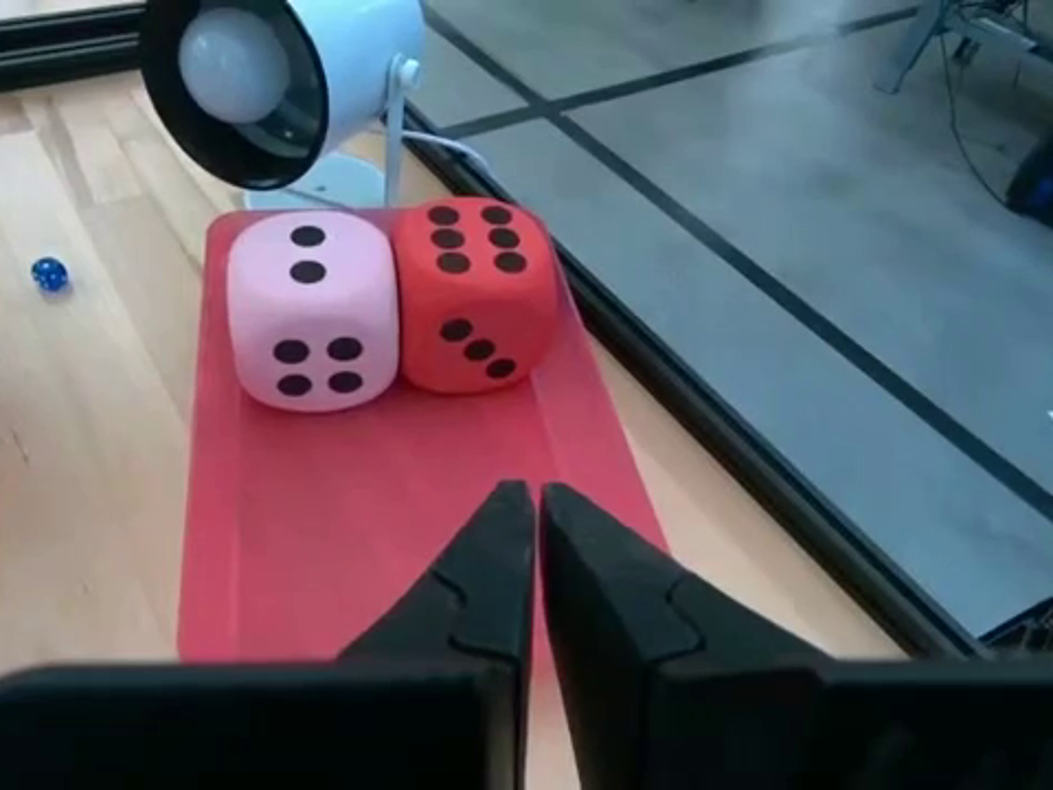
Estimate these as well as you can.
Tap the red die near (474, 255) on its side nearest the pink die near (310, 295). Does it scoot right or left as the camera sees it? right
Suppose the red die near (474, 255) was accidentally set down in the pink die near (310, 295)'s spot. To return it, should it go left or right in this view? right
